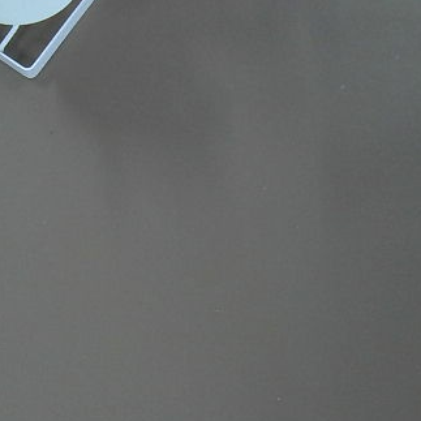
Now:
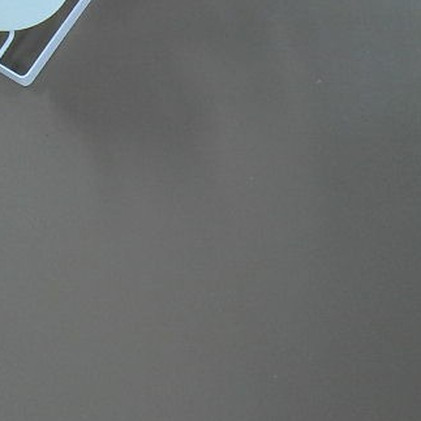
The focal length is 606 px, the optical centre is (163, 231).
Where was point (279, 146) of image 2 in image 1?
[296, 155]
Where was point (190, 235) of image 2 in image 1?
[198, 245]
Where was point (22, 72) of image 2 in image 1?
[27, 63]
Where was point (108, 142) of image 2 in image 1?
[116, 143]
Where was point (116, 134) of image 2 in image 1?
[124, 135]
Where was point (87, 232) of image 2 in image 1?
[90, 238]
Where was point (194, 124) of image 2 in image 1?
[208, 127]
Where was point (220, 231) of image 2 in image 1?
[230, 243]
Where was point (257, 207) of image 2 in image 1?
[270, 219]
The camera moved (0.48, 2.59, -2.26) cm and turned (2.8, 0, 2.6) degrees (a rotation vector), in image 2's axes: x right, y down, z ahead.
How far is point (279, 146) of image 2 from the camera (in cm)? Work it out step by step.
Same point in image 1: (296, 155)
Lens distortion: small
With the camera's turn undone = (296, 155) rotated by (-2.8, 0, -2.6) degrees = (292, 179)
Parallax in y = 179 - 146 = 33 px
Pixels from centre = 179 - 231 = -52 px
Depth = (focal length * move down - pixels from centre * move ahead) / parallax = (606 * 2.59 - (-52) * (-2.26)) / 33 = (1569.54 - 117.52) / 33 = 1452.02 / 33 = 44.0 cm
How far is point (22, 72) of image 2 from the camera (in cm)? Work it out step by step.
Same point in image 1: (27, 63)
Lens distortion: small
With the camera's turn undone = (27, 63) rotated by (-2.8, 0, -2.6) degrees = (22, 101)
Parallax in y = 101 - 72 = 29 px
Pixels from centre = 101 - 231 = -130 px
Depth = (focal length * move down - pixels from centre * move ahead) / parallax = (606 * 2.59 - (-130) * (-2.26)) / 29 = (1569.54 - 293.8) / 29 = 1275.74 / 29 = 44.0 cm
